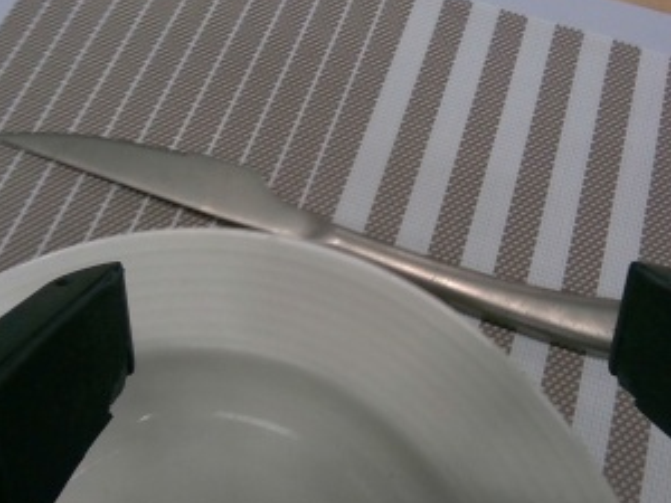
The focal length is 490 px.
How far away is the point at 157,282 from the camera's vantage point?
0.123 m

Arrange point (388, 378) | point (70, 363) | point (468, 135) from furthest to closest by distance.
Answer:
point (468, 135)
point (388, 378)
point (70, 363)

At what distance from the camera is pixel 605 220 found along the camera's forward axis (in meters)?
0.170

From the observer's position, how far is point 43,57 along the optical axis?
183 millimetres

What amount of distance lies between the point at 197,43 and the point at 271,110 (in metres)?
0.043

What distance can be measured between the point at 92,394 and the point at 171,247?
0.179 ft

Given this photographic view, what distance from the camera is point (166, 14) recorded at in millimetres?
191

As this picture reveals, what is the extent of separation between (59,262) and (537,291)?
141mm

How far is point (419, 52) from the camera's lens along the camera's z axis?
0.189 metres

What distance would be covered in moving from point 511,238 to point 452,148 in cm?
3.8

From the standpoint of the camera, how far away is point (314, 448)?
13.1 cm

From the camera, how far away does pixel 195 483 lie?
13.1cm

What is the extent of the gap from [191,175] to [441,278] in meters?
0.092

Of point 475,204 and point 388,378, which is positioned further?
point 475,204

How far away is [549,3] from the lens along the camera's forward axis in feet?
0.654

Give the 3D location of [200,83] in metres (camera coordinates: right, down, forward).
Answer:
(-0.051, -0.063, 0.182)

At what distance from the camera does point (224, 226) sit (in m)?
0.164

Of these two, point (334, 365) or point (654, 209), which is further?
point (654, 209)

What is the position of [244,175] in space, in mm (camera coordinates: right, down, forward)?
(-32, -27, 170)

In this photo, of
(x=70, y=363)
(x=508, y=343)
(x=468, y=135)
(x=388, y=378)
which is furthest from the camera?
(x=468, y=135)

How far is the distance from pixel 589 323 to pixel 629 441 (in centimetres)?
3.6

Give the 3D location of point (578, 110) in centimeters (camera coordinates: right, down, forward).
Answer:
(9.1, -5.3, 18.3)

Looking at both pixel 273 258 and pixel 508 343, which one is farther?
pixel 508 343
